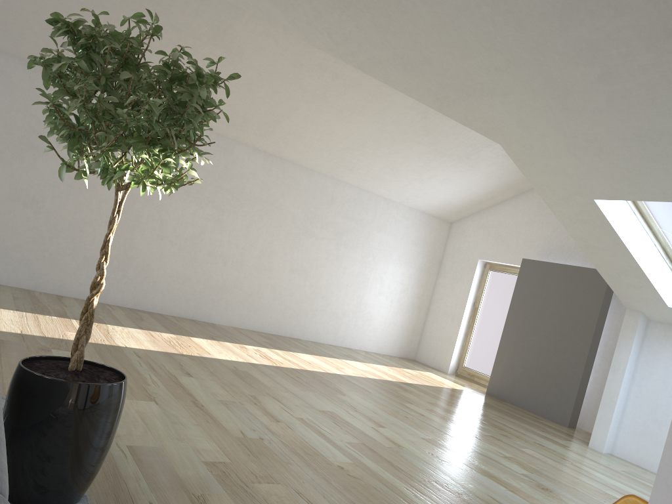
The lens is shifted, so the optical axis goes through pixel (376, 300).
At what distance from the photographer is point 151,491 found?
9.03 ft

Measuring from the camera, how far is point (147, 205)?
8187mm

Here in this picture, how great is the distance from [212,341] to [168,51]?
138 inches

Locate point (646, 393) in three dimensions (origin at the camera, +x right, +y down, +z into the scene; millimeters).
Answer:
(3126, 1076, 6732)

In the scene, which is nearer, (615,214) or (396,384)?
(615,214)

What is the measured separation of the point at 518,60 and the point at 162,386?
3.69m

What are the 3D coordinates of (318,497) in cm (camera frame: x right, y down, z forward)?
(-32, 109, 323)

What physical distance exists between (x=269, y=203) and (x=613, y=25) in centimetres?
647

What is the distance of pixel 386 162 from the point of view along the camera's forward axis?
30.1 ft

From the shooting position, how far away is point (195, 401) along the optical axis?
4.47 m

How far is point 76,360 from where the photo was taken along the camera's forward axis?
7.94 feet

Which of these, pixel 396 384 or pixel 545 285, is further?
pixel 545 285

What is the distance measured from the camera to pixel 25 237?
7.44 m

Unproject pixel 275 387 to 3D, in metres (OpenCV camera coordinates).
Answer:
(-0.99, 0.85, 5.68)

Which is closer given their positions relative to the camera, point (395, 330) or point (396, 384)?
point (396, 384)

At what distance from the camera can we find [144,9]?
6243 mm

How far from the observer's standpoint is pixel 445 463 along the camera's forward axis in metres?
4.60

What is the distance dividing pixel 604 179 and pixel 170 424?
393cm

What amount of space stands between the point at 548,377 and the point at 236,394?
5080 mm

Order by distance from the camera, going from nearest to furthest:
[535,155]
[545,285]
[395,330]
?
[535,155] → [545,285] → [395,330]

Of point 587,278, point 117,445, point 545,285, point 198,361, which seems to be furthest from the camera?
point 545,285

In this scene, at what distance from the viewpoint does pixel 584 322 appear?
8183 millimetres

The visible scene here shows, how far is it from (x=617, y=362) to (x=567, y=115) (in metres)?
3.53
